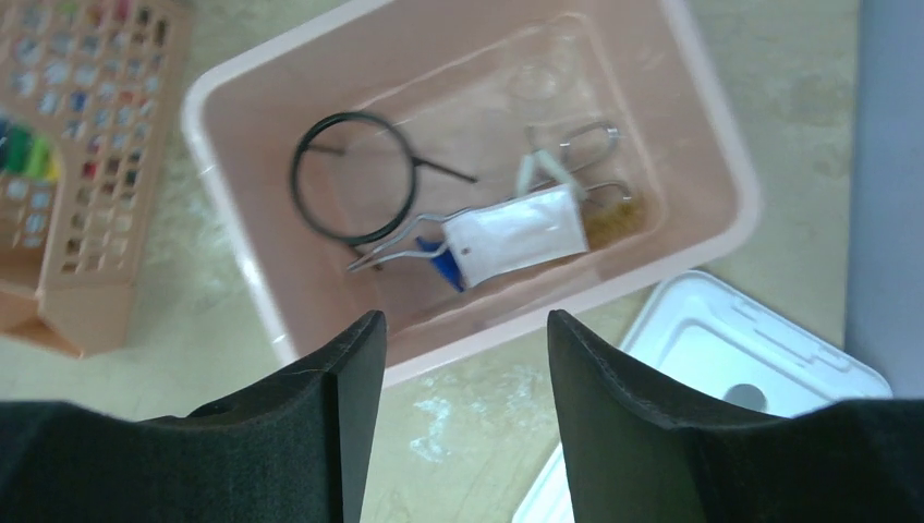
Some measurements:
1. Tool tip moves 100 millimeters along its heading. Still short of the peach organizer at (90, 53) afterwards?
yes
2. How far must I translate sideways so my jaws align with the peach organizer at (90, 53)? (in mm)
276 millimeters left
